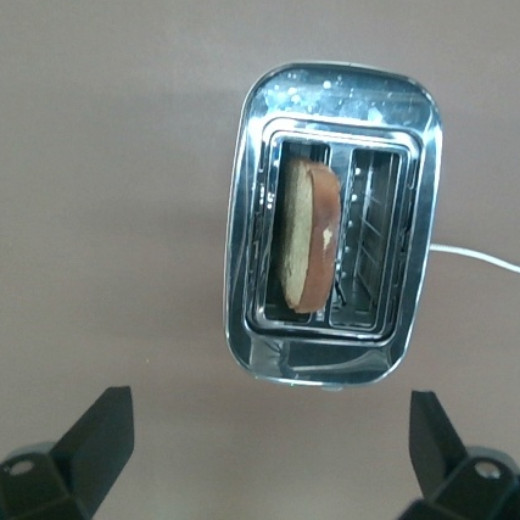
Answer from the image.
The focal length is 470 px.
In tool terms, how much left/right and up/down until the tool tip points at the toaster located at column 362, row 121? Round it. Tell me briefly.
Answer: Just 5 centimetres to the right and 12 centimetres up.
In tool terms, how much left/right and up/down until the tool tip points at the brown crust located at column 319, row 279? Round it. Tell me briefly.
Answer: Just 2 centimetres to the right and 1 centimetre up.
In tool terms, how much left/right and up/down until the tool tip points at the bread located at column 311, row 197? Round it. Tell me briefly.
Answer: Just 1 centimetre to the right and 6 centimetres up.
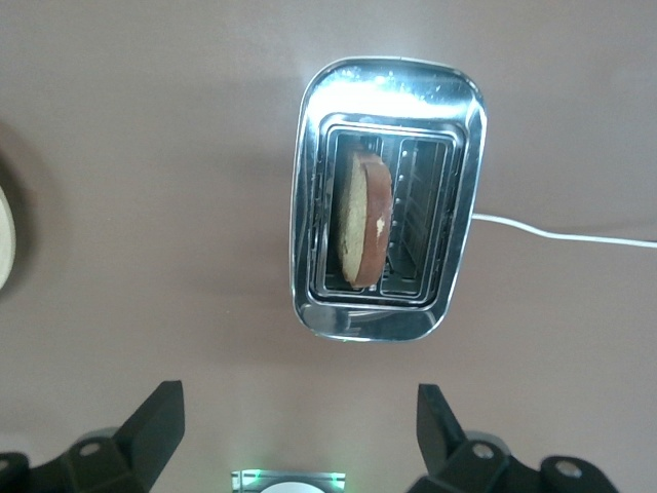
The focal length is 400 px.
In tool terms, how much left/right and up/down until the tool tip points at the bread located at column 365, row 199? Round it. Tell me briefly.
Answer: Just 4 centimetres to the right and 8 centimetres up.
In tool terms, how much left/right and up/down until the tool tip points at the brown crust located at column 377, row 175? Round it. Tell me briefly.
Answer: Just 5 centimetres to the right and 10 centimetres up.
